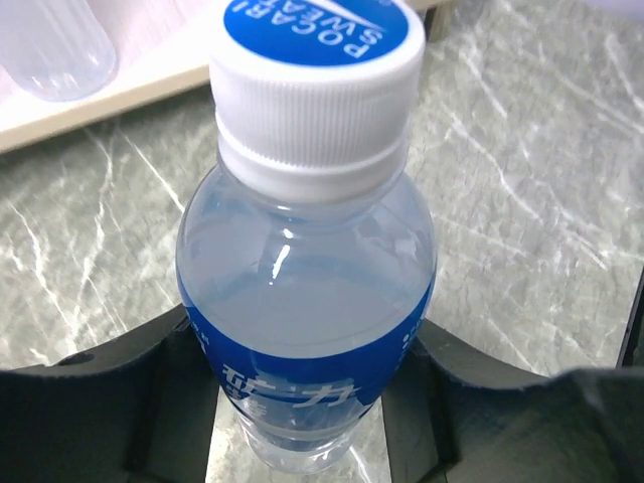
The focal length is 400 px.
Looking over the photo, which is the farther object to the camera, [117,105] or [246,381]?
[117,105]

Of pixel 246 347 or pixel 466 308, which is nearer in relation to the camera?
pixel 246 347

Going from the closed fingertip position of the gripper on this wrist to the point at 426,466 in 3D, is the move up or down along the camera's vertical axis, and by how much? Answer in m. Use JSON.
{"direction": "down", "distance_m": 0.026}

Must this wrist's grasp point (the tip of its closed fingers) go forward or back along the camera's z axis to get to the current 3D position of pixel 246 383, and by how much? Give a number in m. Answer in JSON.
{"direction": "back", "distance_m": 0.065}

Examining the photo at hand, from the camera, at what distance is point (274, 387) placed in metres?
0.081

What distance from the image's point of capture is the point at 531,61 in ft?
1.218

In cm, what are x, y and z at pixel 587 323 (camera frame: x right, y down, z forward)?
(18.6, 5.5, 27.2)

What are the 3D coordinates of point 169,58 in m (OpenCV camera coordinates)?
(-0.105, -0.129, 0.272)

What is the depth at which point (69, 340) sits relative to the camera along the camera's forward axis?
0.842 feet

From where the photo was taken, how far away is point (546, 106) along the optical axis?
0.350 meters

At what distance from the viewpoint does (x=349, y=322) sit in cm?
7.2

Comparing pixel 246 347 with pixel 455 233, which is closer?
pixel 246 347

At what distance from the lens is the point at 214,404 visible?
12.1 cm

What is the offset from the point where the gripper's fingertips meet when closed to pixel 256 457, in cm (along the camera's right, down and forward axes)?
(-3.3, 10.9, 8.4)

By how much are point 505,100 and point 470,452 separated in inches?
14.25

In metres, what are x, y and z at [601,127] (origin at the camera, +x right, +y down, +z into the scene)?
(0.247, -0.103, 0.342)

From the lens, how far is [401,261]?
7.7 cm

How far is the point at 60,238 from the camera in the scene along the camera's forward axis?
28.5cm

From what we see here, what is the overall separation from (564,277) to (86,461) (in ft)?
1.019

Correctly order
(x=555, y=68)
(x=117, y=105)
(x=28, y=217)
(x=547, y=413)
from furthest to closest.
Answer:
1. (x=555, y=68)
2. (x=28, y=217)
3. (x=117, y=105)
4. (x=547, y=413)

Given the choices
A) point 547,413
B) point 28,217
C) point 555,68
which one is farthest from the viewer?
point 555,68

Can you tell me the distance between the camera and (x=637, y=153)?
0.332 m

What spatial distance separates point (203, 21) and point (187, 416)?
11.28 inches

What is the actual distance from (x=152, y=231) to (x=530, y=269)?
279 millimetres

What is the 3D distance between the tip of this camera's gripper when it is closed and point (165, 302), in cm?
15.8

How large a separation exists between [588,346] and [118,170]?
1.208 feet

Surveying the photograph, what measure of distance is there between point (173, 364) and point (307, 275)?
0.041 metres
